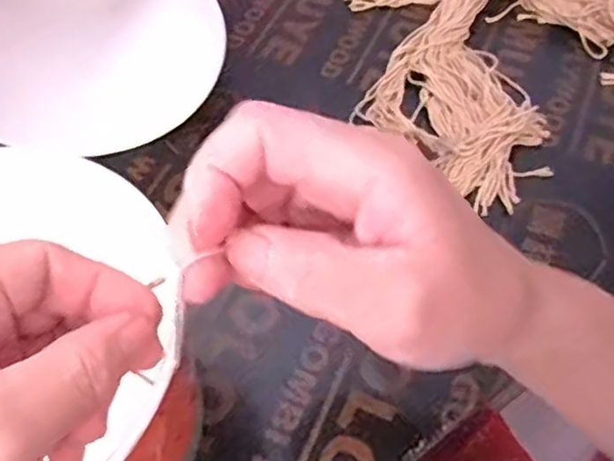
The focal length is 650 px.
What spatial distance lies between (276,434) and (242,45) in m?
0.298

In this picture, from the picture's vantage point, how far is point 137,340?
0.218 m

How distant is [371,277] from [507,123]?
0.912 ft

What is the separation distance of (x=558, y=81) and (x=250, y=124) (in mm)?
355

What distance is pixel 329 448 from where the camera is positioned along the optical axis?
35.0cm

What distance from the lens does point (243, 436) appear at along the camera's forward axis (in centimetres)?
35.6

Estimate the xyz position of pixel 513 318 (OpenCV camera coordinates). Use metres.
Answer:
(0.068, 0.028, 0.210)

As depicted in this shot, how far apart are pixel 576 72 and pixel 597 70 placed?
1.5 centimetres

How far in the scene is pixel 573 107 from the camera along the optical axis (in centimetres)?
45.0

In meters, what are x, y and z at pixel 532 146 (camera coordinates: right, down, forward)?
(0.156, -0.058, 0.435)

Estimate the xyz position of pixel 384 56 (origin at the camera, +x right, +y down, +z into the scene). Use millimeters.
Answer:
(61, -135, 491)

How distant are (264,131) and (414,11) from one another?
37.1 cm

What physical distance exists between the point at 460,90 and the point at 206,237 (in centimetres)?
31.0

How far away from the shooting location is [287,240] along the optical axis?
202 mm

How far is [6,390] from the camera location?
0.587 ft

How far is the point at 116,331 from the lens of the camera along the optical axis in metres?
0.212

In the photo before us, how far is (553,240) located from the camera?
1.327 ft

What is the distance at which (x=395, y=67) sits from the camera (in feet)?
1.548
